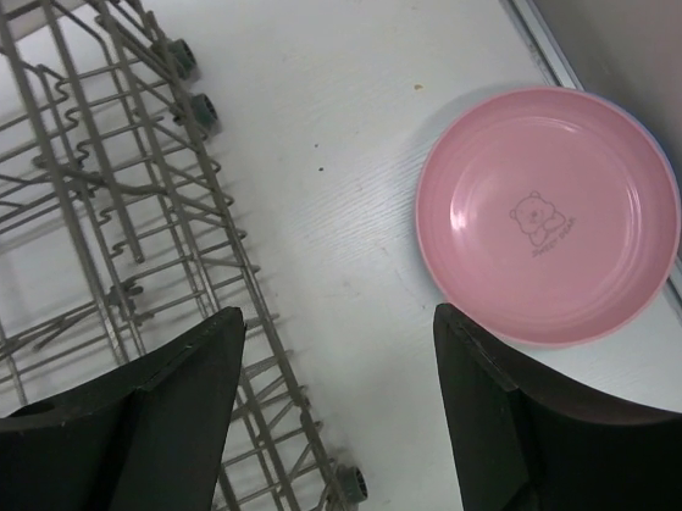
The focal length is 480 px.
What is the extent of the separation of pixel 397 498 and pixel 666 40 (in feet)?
1.28

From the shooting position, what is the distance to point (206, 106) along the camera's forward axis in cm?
40.8

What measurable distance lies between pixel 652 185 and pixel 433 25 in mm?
218

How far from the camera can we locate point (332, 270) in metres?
0.40

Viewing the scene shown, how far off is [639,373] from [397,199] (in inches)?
9.31

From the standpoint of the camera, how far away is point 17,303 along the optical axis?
42.4 cm

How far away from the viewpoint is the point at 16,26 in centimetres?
41.7

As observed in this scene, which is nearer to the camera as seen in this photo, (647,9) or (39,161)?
(647,9)

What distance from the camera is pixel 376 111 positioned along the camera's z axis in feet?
1.33

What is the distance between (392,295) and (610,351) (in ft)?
0.58

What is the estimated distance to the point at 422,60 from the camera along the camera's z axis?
1.323 ft

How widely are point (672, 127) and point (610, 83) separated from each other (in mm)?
65

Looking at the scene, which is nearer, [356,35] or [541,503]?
[541,503]

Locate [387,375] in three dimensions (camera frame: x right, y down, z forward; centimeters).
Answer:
(3.8, 9.7, 39.0)

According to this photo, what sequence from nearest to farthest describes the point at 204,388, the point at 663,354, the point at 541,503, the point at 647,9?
the point at 541,503 → the point at 204,388 → the point at 647,9 → the point at 663,354

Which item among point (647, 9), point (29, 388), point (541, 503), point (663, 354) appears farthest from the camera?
point (29, 388)

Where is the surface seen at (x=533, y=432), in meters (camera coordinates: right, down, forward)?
(0.027, 0.024, 0.066)

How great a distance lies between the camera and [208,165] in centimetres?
38.8

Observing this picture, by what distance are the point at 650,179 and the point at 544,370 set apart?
1.109 ft

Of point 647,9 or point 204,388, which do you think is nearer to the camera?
point 204,388

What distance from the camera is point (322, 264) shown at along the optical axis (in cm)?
40.1

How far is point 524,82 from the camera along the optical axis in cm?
39.3

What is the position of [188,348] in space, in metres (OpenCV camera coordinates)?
(-0.034, 0.020, 0.107)
